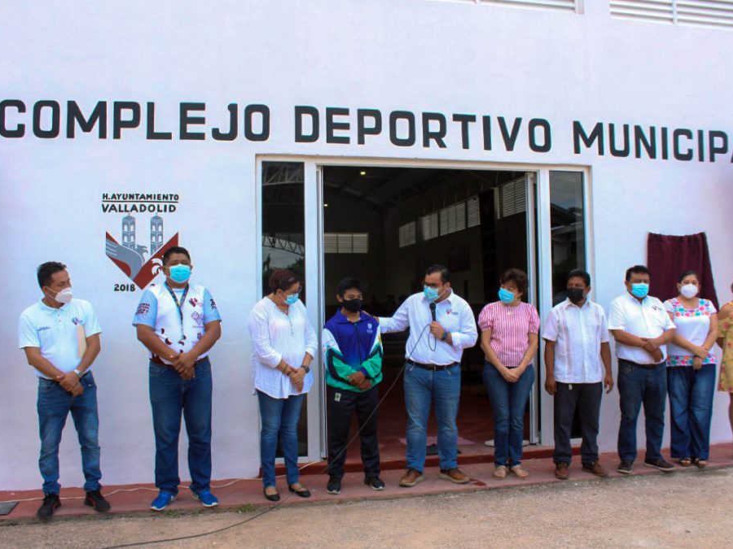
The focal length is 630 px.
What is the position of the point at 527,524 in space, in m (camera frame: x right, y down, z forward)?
(1.10, 1.71, 4.30)

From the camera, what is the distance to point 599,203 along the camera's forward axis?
239 inches

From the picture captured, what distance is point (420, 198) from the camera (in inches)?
608

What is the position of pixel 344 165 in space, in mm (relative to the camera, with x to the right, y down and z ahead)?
(-202, -990, 5734)

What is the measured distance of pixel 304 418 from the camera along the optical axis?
18.1 feet

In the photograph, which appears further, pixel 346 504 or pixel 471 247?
pixel 471 247

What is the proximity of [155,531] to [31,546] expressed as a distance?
746mm

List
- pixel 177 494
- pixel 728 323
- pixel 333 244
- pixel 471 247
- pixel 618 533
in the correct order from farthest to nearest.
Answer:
pixel 333 244
pixel 471 247
pixel 728 323
pixel 177 494
pixel 618 533

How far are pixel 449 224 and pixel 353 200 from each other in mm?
4306

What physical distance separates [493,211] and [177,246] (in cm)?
643

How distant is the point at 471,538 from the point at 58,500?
2987mm

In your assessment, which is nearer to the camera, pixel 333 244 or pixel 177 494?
pixel 177 494

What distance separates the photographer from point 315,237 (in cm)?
560

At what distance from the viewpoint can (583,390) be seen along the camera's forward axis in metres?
5.28

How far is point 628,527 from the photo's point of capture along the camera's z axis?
4.21 meters

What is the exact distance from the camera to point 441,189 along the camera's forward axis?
45.2ft

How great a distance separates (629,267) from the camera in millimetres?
6107

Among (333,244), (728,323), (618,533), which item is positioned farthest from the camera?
(333,244)

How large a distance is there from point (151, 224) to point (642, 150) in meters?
4.68

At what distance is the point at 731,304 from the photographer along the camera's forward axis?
5846 mm

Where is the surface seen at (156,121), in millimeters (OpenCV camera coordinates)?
(-1765, -1291, 5372)

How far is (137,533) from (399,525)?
1755 millimetres
